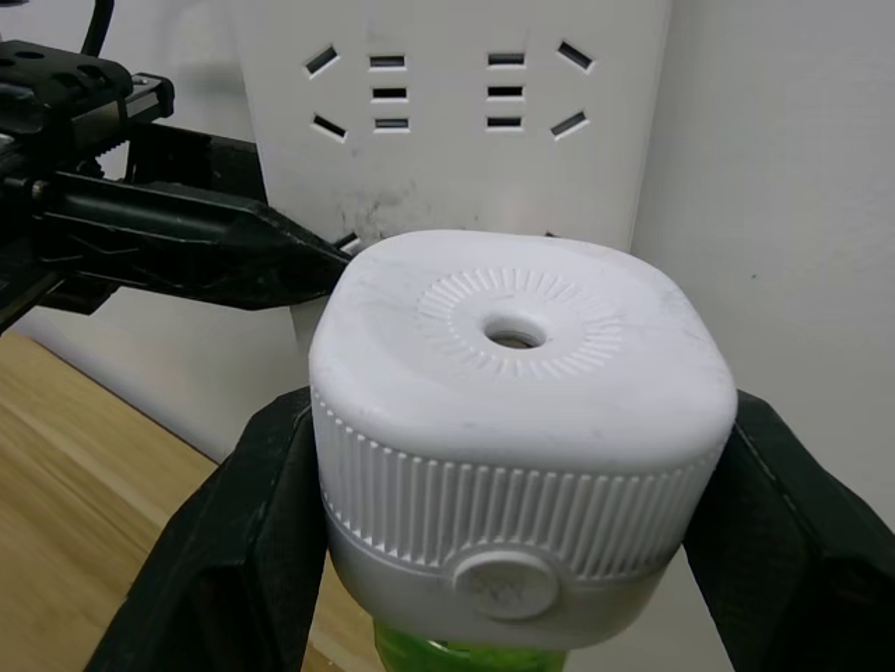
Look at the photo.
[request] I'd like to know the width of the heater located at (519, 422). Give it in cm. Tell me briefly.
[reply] In reality, the heater located at (519, 422) is 5cm wide.
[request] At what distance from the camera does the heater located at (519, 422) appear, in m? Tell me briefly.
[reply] The heater located at (519, 422) has a depth from the camera of 0.06m.
